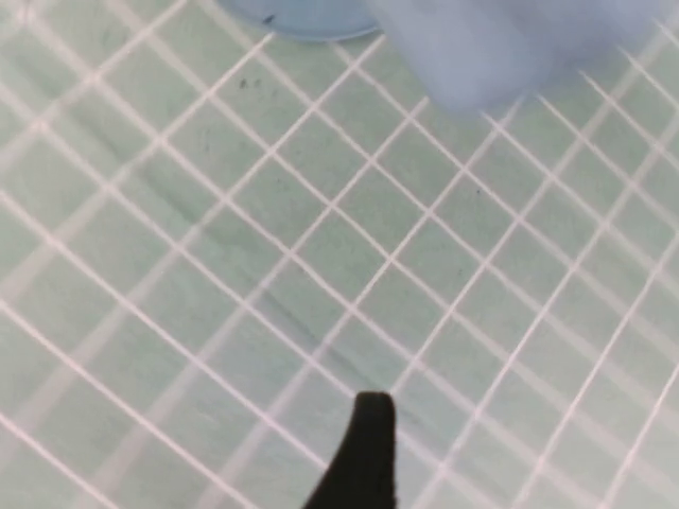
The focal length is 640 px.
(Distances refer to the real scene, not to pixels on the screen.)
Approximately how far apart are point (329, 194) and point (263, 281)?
0.221ft

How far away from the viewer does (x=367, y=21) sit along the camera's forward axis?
40.5 centimetres

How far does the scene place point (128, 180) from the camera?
34.8 cm

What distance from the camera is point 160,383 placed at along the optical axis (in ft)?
1.097

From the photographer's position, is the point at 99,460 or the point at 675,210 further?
the point at 675,210

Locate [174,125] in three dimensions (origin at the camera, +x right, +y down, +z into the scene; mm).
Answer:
(-88, -78, 362)

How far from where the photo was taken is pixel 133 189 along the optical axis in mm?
348

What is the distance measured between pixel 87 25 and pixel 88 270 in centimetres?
13.7

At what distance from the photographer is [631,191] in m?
0.446

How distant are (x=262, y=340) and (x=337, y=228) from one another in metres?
0.081

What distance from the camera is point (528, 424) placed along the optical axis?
39.2cm

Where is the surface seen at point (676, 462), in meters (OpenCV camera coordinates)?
(0.223, 0.129, 0.416)

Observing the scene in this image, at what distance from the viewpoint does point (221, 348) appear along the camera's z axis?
346mm

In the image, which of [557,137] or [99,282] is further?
[557,137]

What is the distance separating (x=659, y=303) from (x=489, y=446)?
15.9cm

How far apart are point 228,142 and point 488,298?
18.5 centimetres

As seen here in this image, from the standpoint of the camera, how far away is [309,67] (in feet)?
1.291

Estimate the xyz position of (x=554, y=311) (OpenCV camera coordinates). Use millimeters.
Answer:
(142, 31, 411)

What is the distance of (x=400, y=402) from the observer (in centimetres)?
37.3

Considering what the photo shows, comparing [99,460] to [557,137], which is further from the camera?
[557,137]

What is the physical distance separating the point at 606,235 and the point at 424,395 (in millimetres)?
170
